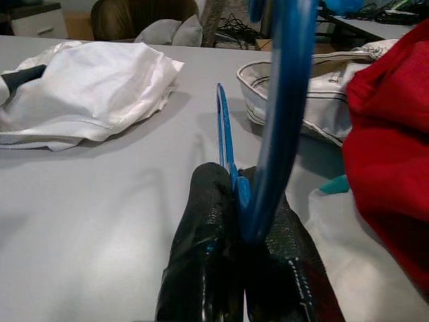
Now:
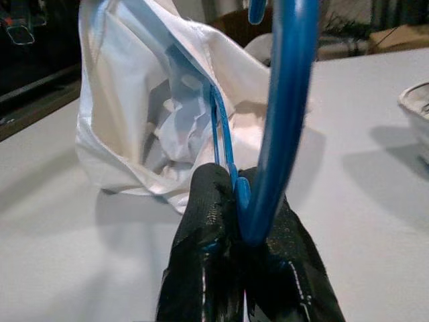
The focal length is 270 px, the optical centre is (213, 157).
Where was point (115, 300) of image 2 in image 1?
out of view
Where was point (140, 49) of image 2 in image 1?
out of view
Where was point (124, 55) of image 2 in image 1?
out of view
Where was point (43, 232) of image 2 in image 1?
out of view
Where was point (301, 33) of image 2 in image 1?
on the gripper
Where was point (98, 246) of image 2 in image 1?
out of view
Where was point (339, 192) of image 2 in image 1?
[189, 134]
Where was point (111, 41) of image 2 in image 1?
out of view
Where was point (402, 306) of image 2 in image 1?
hidden
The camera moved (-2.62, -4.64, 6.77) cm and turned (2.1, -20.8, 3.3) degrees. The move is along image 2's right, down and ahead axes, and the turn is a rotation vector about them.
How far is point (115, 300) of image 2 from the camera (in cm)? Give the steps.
Match in image 1: out of view, so can't triangulate
Depth ≈ 18.2 cm
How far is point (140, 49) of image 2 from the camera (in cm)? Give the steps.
Match in image 1: out of view, so can't triangulate
Depth ≈ 25.8 cm
